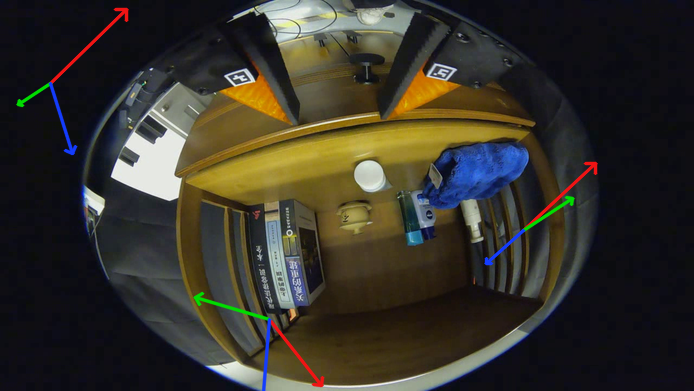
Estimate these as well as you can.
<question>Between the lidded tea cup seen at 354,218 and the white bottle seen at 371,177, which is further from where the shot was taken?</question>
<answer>The lidded tea cup.</answer>
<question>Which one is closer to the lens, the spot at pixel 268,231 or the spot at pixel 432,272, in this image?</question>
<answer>The spot at pixel 268,231.</answer>
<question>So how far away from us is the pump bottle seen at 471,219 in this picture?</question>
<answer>0.367m.</answer>
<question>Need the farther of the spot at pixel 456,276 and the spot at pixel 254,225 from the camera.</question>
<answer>The spot at pixel 456,276.</answer>
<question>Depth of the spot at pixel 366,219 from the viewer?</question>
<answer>0.384m.</answer>
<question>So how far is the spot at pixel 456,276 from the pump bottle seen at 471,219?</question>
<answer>0.196m.</answer>
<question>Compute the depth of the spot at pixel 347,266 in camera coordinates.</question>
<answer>0.428m.</answer>
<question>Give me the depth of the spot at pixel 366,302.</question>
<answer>0.388m.</answer>
